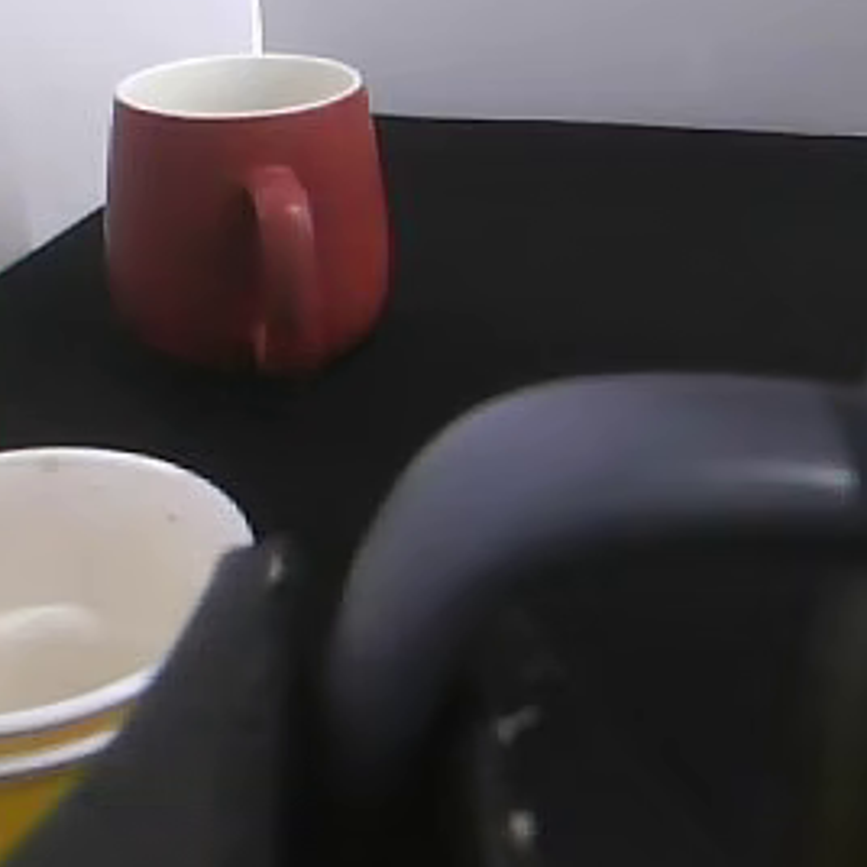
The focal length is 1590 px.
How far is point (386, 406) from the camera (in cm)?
45.9
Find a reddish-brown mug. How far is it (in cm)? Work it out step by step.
Location: (247, 211)
Opposite edges: (108, 215), (386, 215)
Size in the image = 386 - 108 = 278 px
True size ≈ 8.6 cm
Depth = focal length * true size / size in the image = 1590 * 8.6 / 278 = 49.2 cm
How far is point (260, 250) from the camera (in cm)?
45.7
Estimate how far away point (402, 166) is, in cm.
67.5
